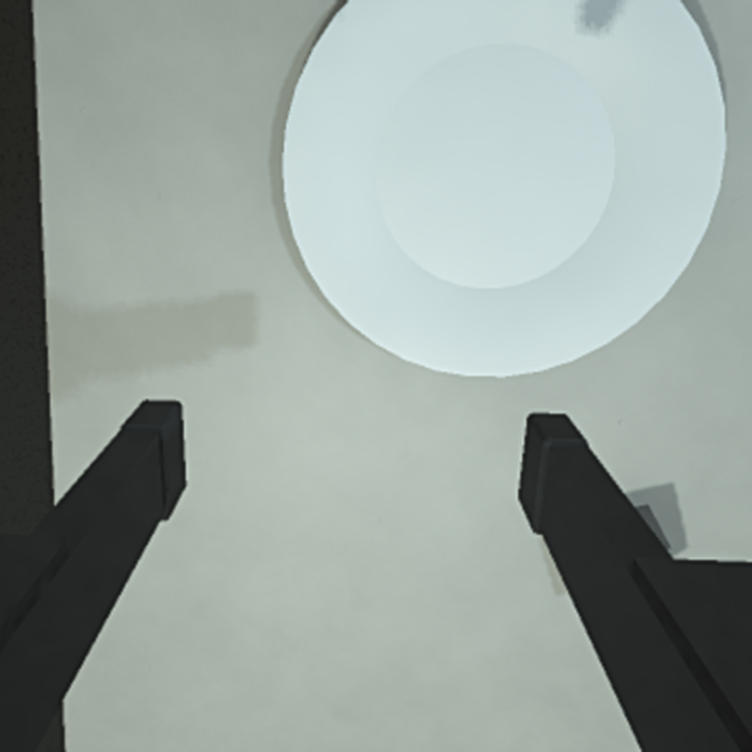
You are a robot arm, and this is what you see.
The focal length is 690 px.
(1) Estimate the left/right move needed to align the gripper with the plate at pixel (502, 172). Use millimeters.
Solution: 61 to the right
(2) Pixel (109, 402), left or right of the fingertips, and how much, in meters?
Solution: 0.130 to the left
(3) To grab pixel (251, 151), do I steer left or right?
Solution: left
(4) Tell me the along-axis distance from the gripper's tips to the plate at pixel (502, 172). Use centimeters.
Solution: 17.1
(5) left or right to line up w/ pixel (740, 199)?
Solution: right
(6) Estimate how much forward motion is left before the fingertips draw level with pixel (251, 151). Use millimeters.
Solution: 186
